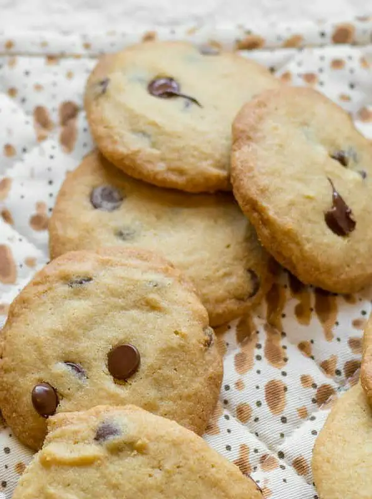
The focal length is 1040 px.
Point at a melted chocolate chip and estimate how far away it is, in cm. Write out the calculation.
Location: (339, 215)
Edge pixels: (329, 178), (344, 235)
Size in pixels = sqrt((344 - 329)**2 + (235 - 178)**2) = 59 px
Real size ~ 1.7 cm
Distance from the camera = focal length * real size / size in pixels = 1040 * 1.7 / 59 = 30.0 cm
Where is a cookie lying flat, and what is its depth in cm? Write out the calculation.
Location: (165, 233)
Edge pixels: (62, 188), (270, 278)
Size in pixels = sqrt((270 - 62)**2 + (278 - 188)**2) = 227 px
Real size ~ 6.7 cm
Distance from the camera = focal length * real size / size in pixels = 1040 * 6.7 / 227 = 30.7 cm
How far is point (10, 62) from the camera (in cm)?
35.0
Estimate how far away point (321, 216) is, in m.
0.300
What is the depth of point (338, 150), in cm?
31.6
